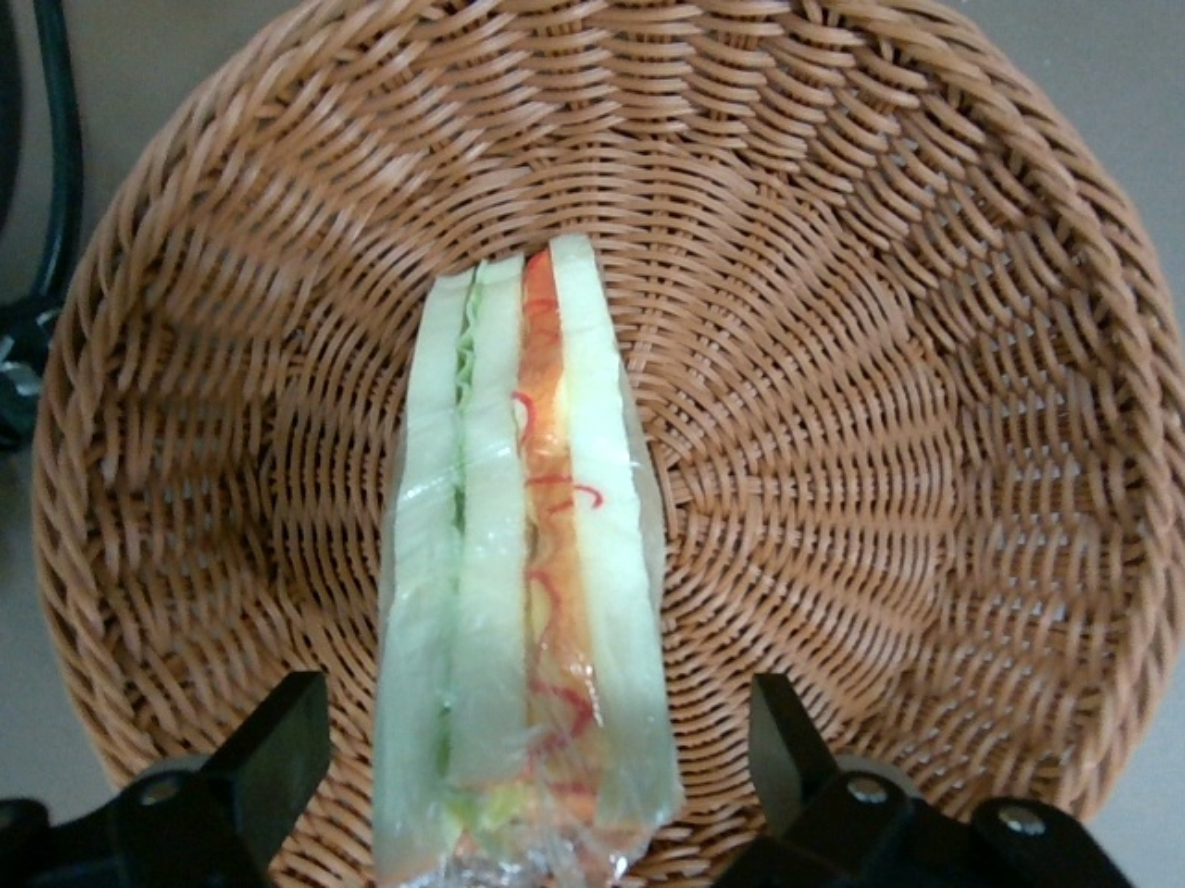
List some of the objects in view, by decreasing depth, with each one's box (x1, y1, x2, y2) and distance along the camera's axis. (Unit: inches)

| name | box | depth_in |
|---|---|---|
| brown wicker basket | [35, 0, 1185, 884] | 8.6 |
| wrapped sandwich | [374, 235, 681, 886] | 4.5 |

